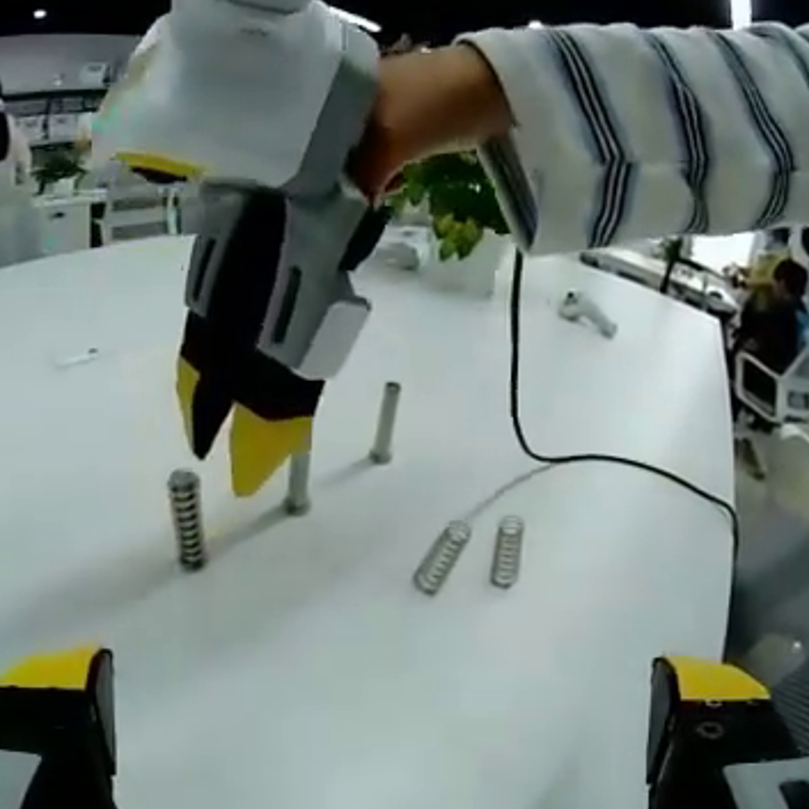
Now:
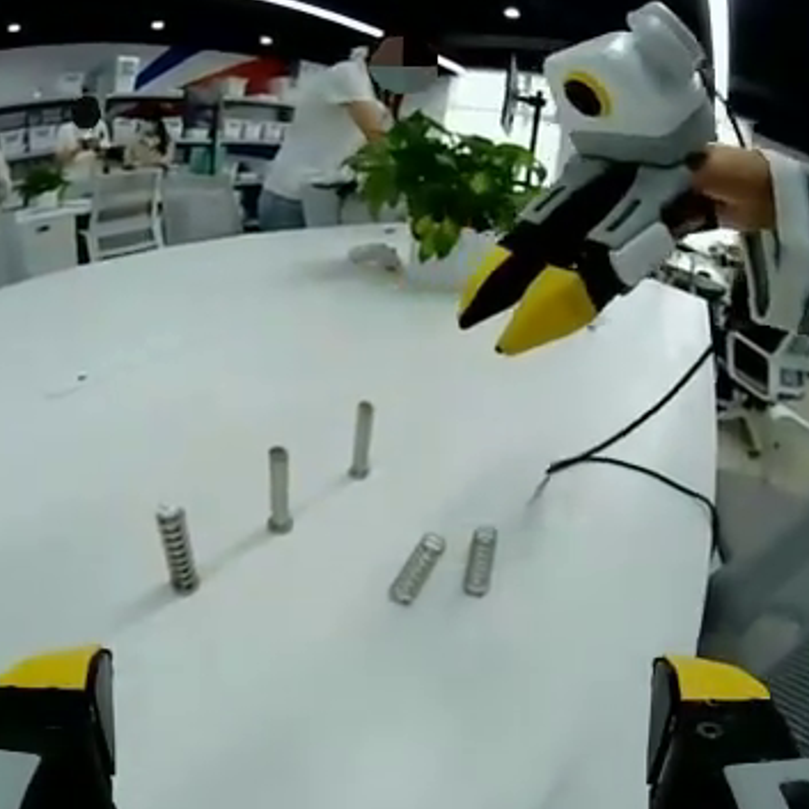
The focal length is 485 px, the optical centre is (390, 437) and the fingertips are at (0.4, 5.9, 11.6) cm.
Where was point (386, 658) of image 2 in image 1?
[401, 648]
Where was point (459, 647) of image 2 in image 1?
[478, 639]
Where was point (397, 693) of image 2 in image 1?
[418, 687]
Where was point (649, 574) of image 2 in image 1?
[675, 574]
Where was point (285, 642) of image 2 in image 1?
[299, 628]
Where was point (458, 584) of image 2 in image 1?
[483, 575]
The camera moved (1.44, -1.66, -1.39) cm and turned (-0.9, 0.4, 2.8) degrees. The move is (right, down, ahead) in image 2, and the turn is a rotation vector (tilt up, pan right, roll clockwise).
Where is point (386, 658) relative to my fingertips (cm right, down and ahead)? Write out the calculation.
Match in image 1: (401, 648)
Lens distortion: too large to triangulate
Depth by eye ≈ 23.2 cm
Right of the camera ≈ -0.2 cm
Down from the camera ≈ 11.4 cm
Offset = (right, down, depth) - fingertips = (-0.2, 11.4, 23.2) - (0.4, 5.9, 11.6) = (-0.6, 5.5, 11.6) cm
If I closed now, would that point be between the fingertips? no
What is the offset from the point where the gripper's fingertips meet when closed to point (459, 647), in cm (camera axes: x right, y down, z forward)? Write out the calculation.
Match in image 1: (478, 639)
Lens distortion: too large to triangulate
Depth by eye ≈ 24.2 cm
Right of the camera ≈ 3.7 cm
Down from the camera ≈ 11.3 cm
Offset = (right, down, depth) - fingertips = (3.7, 11.3, 24.2) - (0.4, 5.9, 11.6) = (3.3, 5.4, 12.6) cm
If I closed now, would that point be between the fingertips? no
